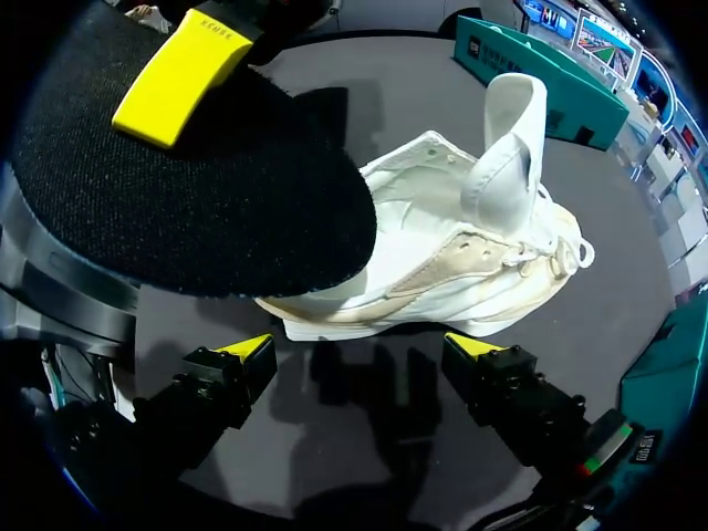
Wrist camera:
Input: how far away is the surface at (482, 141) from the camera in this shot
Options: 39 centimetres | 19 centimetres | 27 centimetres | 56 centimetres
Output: 27 centimetres
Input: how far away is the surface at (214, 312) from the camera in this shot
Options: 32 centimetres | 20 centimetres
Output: 20 centimetres
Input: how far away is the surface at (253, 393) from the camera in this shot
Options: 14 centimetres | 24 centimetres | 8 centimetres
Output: 8 centimetres
